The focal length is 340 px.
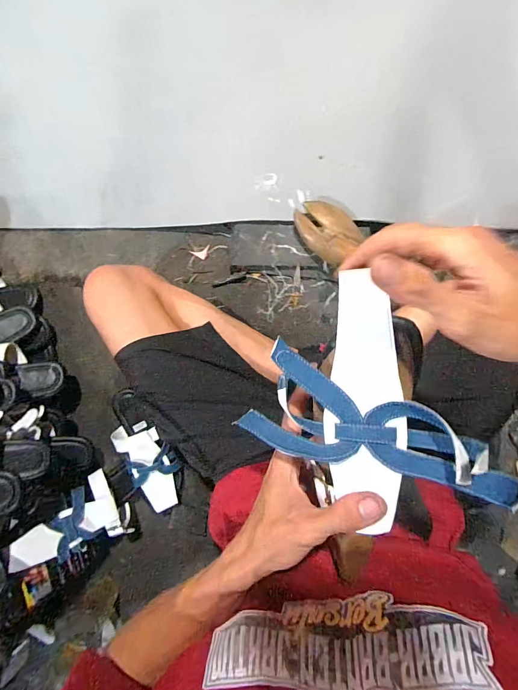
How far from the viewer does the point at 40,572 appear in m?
0.569

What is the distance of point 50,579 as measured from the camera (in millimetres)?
584

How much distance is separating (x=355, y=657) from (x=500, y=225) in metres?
0.684

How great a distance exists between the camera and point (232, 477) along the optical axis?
0.468 m

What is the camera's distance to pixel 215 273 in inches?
25.31

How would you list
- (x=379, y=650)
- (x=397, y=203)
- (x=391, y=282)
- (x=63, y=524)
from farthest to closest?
(x=397, y=203) > (x=63, y=524) > (x=379, y=650) > (x=391, y=282)

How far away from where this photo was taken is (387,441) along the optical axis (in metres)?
0.261

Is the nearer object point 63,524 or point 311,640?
point 311,640

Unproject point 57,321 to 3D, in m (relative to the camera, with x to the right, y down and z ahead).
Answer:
(-0.383, -0.045, 0.650)

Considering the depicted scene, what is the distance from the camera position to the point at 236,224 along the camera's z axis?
619 millimetres

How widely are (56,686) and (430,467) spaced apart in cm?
77.5

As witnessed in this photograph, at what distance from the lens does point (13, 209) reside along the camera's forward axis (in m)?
0.649

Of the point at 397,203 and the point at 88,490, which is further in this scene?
the point at 397,203

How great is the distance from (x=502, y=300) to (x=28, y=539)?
25.18 inches

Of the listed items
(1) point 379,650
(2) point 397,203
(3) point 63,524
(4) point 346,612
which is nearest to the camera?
(1) point 379,650

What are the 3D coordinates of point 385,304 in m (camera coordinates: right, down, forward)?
(0.094, -0.030, 0.254)

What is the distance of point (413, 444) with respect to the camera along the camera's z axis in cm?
25.7

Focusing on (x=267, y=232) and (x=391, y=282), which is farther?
(x=267, y=232)

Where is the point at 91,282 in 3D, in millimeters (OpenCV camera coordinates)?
(-247, -93, 506)

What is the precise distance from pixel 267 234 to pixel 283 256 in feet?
0.157

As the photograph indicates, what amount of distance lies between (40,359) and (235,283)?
0.374 m

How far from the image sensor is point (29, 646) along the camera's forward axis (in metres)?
0.568

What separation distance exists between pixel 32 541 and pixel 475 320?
62.1cm
